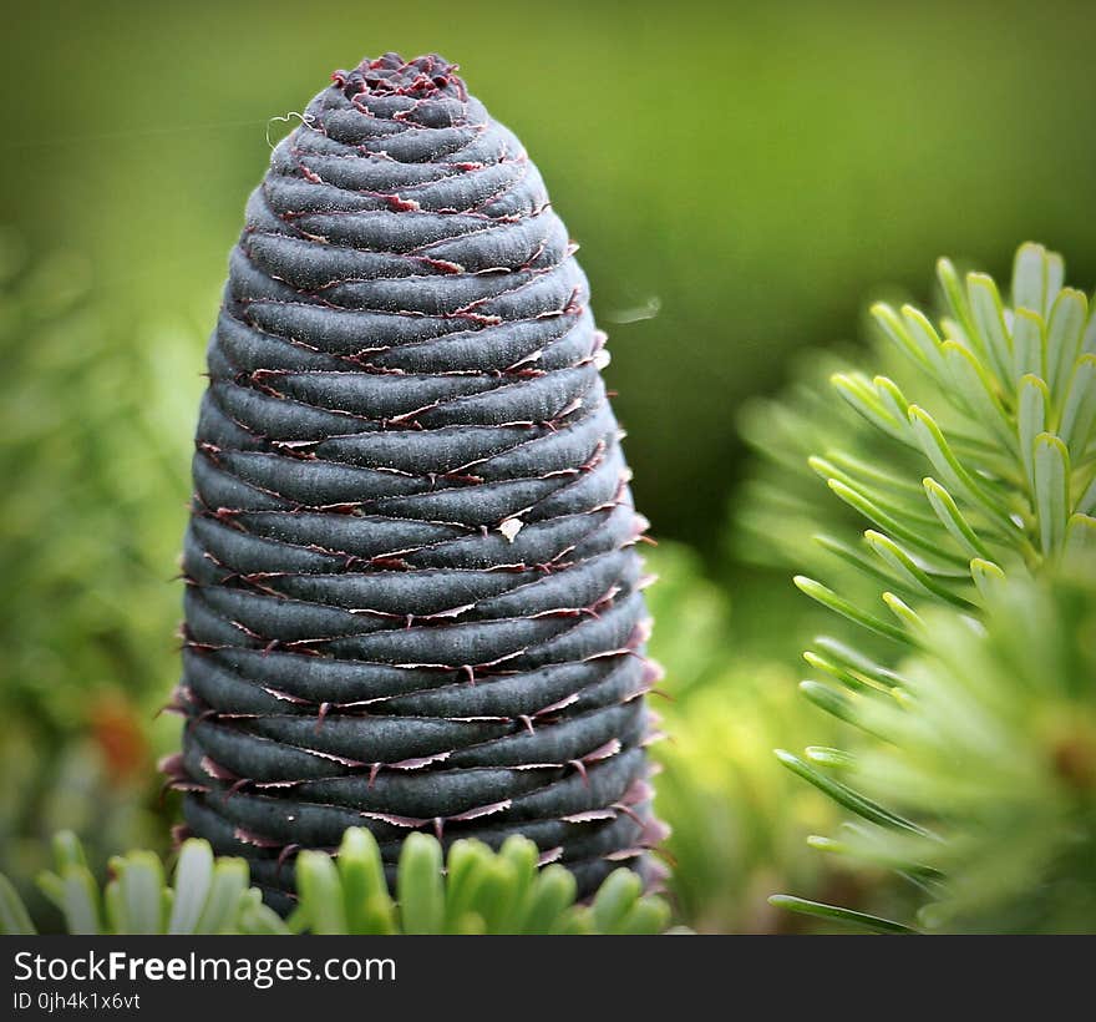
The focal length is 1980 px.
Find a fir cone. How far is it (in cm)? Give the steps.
Pixel: (409, 509)
Endpoints: (390, 54), (390, 864)
Span in pixels = 864 − 54 = 810 px
Real span ≈ 6.8 cm
Depth = focal length × real span / span in pixels = 1980 × 6.8 / 810 = 16.6 cm
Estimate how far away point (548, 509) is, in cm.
16.8
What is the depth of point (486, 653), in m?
0.166
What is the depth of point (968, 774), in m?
0.129
